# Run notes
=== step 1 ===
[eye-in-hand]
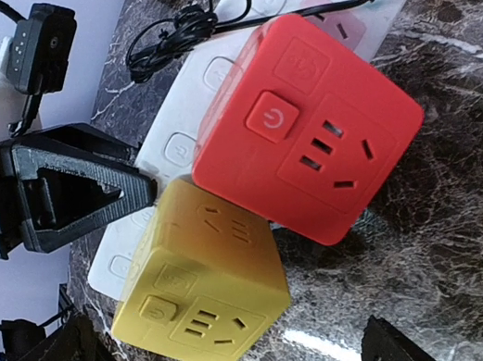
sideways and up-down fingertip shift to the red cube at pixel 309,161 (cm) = right: 2, up: 5
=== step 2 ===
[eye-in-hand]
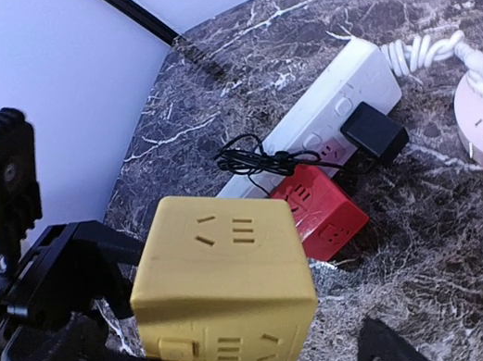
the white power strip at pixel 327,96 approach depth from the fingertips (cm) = 19
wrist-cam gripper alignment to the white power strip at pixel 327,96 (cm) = right: 7, up: 4
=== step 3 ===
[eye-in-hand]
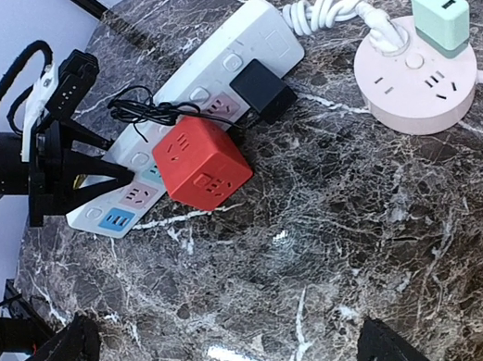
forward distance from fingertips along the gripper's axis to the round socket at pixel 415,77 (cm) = 15
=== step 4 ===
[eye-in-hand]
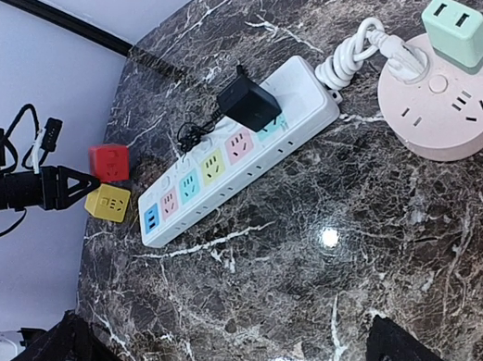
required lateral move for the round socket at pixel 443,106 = right
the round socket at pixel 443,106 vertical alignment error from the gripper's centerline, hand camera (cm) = up: 5
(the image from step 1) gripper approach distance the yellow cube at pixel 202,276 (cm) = 2
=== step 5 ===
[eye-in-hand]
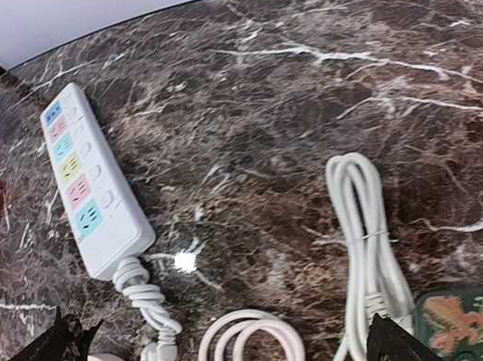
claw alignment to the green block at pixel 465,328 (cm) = right: 13, down: 4
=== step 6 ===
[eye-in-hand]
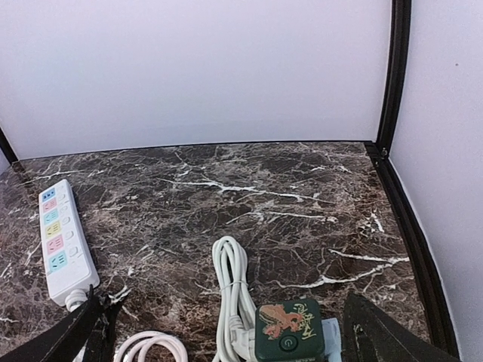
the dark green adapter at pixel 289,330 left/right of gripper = right
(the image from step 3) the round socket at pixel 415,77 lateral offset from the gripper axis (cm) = right: 13
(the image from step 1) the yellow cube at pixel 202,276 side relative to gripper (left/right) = left
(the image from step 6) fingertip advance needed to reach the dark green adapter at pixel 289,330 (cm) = 5
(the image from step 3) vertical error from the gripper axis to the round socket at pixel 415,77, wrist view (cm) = up: 7
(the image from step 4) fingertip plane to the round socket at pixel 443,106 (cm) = 13
